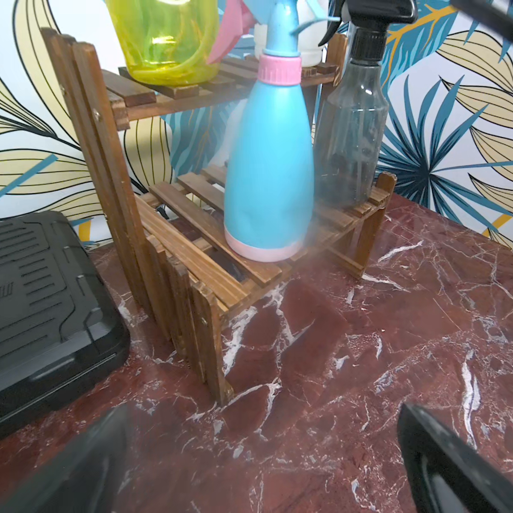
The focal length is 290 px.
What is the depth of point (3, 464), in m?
0.27
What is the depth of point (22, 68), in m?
0.37
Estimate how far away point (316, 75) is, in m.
0.34
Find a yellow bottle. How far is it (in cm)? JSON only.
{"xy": [165, 30], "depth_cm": 20.9}
